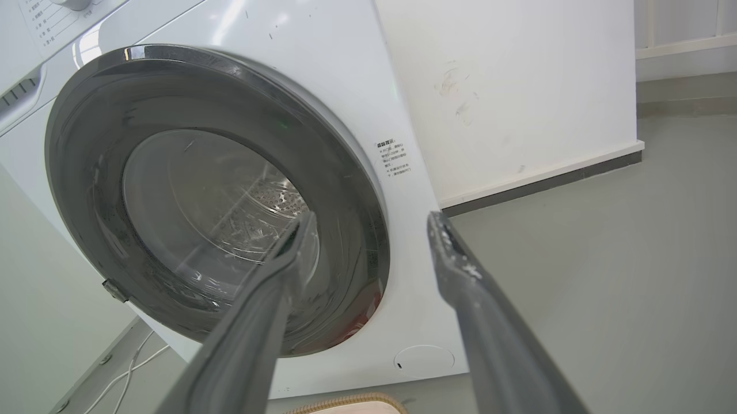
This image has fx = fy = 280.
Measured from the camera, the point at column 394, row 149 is 351 millimetres away.
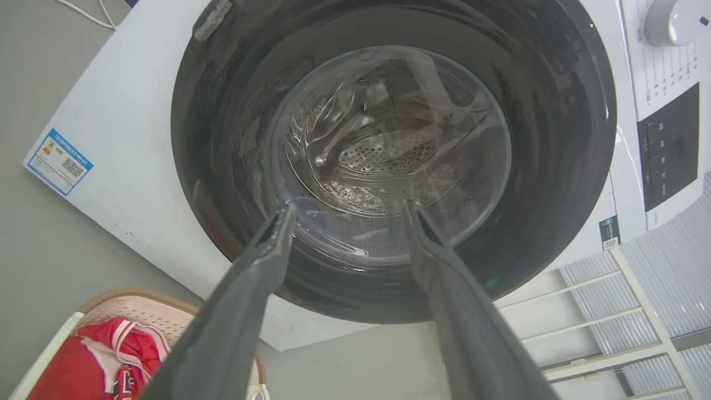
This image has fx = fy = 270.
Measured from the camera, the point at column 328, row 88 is 344 millimetres away.
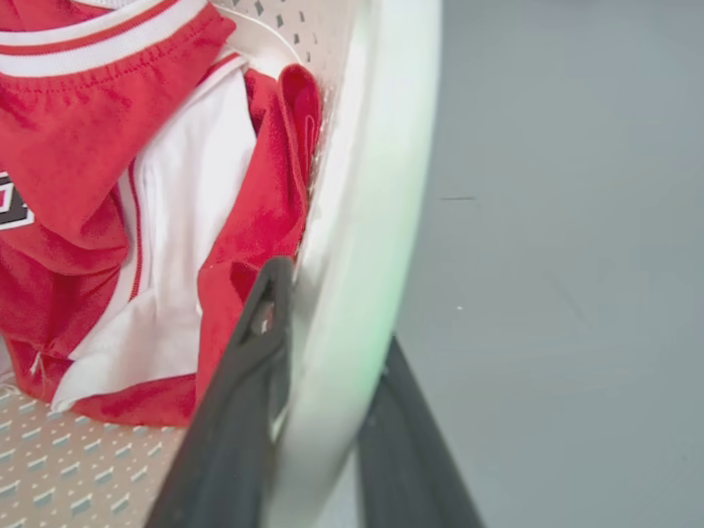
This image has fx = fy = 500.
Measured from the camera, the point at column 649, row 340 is 279 millimetres away.
